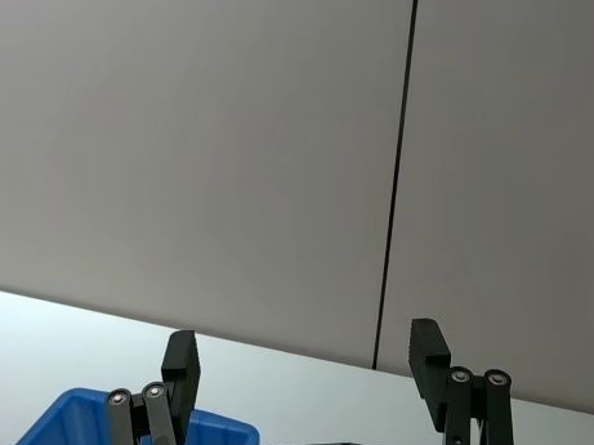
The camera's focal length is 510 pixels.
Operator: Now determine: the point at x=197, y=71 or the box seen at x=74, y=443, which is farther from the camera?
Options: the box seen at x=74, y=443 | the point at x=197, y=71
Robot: the point at x=197, y=71
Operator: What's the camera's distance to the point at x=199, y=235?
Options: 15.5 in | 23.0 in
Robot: 23.0 in
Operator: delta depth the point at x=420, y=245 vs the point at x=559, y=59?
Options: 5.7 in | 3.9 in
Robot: 3.9 in
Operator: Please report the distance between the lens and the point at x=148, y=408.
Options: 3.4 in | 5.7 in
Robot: 5.7 in
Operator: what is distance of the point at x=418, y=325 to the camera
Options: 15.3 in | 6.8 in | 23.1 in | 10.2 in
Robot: 6.8 in
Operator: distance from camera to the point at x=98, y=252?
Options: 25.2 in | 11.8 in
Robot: 25.2 in
